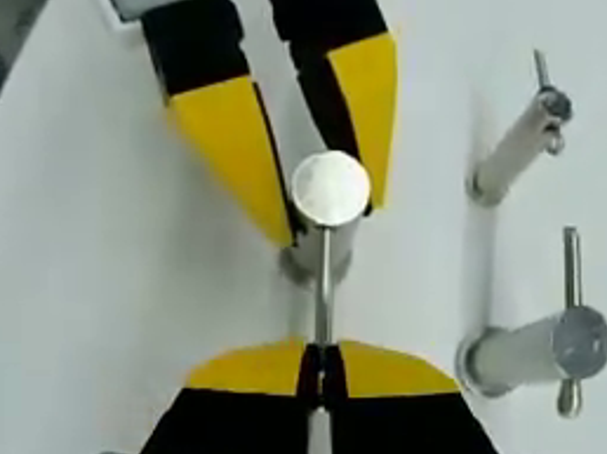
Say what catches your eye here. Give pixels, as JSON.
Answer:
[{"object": "cotter pin", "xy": [323, 285]}]

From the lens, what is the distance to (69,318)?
0.550 ft

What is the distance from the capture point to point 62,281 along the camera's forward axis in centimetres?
17.2

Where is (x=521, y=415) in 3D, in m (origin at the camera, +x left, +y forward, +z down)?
(-0.078, 0.163, 0.072)

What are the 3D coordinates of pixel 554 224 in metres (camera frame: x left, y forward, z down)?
(-0.102, 0.188, 0.003)

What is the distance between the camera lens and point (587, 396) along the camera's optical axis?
0.539 ft

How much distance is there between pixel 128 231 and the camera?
0.180 m

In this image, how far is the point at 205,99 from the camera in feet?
0.368

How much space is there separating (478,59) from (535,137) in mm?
88

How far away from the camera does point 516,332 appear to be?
0.141 meters

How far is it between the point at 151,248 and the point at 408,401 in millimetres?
120

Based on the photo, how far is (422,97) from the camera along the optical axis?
0.205 m

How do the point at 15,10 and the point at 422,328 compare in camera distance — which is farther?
the point at 15,10

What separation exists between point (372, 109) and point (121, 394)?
0.415ft

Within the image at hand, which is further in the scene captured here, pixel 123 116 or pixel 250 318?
pixel 123 116

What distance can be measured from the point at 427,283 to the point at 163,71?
0.390 feet

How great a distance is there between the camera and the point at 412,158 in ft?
0.641
